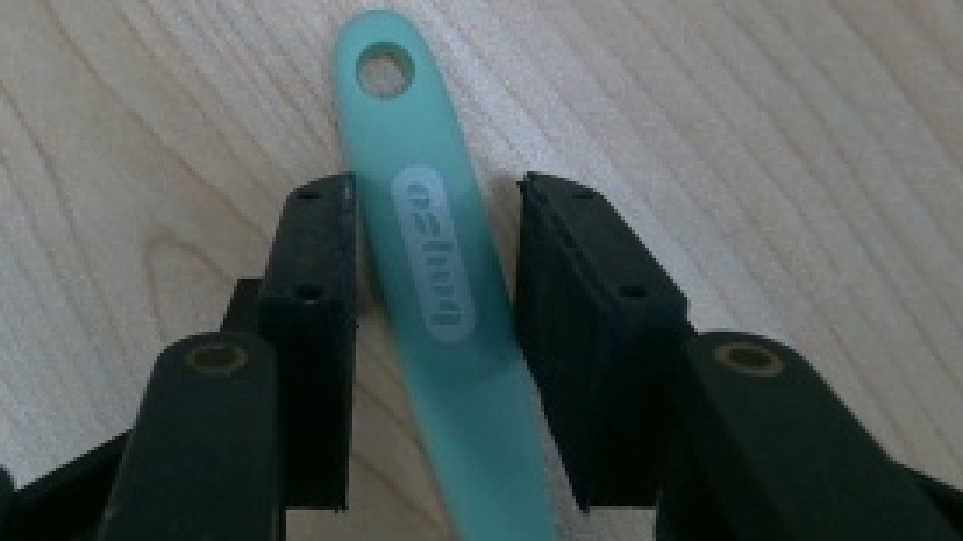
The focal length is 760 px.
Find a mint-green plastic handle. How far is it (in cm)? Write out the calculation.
Location: (444, 301)
Edge pixels: (394, 327), (506, 297)
Apparent size = sqrt((506 - 394)^2 + (327 - 297)^2) = 116 px
Actual size: about 1.4 cm
Depth = focal length * actual size / apparent size = 760 * 1.4 / 116 = 9.2 cm
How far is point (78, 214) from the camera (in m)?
0.11
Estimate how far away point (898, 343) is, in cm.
11.3
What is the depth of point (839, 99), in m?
0.11
